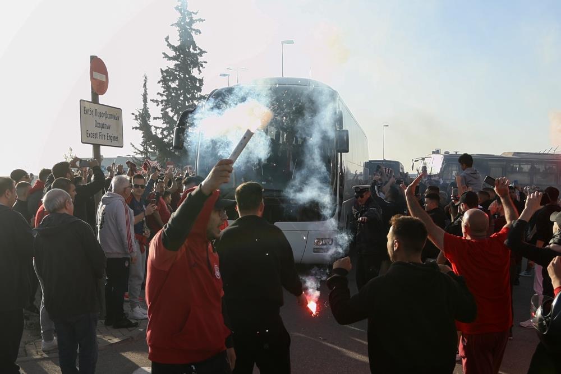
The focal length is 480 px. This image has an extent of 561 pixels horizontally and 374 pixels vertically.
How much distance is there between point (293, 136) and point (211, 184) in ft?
22.2

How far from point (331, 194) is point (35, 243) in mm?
5610

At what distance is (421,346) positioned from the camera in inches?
101

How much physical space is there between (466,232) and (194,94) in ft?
124

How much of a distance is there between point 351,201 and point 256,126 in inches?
152

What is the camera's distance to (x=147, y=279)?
9.11 ft

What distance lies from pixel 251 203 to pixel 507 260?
2.07 meters

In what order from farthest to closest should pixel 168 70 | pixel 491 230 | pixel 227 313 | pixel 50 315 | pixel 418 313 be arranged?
pixel 168 70, pixel 491 230, pixel 50 315, pixel 227 313, pixel 418 313

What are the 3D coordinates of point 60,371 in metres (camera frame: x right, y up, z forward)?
(-2.33, -1.96, 5.05)

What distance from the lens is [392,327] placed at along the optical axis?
2584 millimetres

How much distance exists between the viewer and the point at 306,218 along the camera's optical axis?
8.87 metres

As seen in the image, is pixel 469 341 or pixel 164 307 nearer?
pixel 164 307

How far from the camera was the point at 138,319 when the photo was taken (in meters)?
6.81

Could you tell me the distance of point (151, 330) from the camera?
273 cm

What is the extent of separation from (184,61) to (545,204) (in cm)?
3544

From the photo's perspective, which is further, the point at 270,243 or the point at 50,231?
the point at 50,231

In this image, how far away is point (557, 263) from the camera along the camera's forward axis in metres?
2.94

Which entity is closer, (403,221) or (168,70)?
(403,221)

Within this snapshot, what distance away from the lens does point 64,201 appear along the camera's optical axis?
4.25m

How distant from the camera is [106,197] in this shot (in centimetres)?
621

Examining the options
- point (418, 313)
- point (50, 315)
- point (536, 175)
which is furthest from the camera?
point (536, 175)

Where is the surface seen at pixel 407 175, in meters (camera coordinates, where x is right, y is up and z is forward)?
(7.55, 0.70, 28.47)

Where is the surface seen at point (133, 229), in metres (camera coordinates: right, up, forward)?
(-1.95, -0.56, 6.32)
